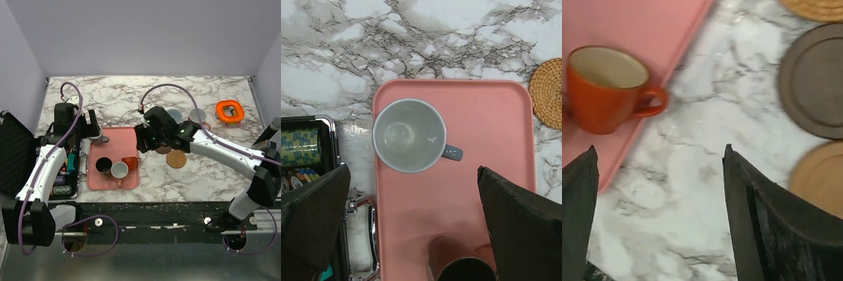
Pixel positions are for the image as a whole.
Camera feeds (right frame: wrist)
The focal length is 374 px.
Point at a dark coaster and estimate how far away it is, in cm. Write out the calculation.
Location: (836, 80)
Opposite edges: (837, 23), (837, 138)
Size in pixels = 138 - 23 = 115 px
Real size: about 8.8 cm
Depth = focal length * real size / size in pixels = 374 * 8.8 / 115 = 28.6 cm
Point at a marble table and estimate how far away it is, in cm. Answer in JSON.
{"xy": [701, 120], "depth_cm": 31.9}
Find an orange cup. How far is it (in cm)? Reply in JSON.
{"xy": [608, 84], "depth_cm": 27.6}
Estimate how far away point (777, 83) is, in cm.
30.0
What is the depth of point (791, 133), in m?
0.30
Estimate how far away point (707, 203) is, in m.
0.33
